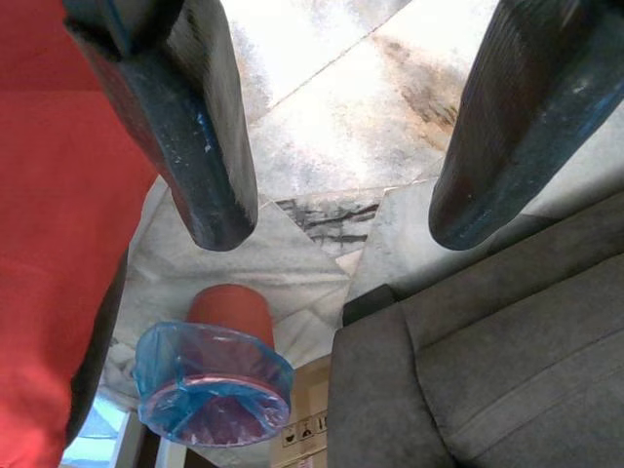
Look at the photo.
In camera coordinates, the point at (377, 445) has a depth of 659 mm.
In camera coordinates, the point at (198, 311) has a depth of 840 mm.
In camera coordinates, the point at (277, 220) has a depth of 786 mm.
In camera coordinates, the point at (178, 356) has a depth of 691 mm.
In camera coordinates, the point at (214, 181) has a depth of 67 mm.
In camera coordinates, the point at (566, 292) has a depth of 609 mm.
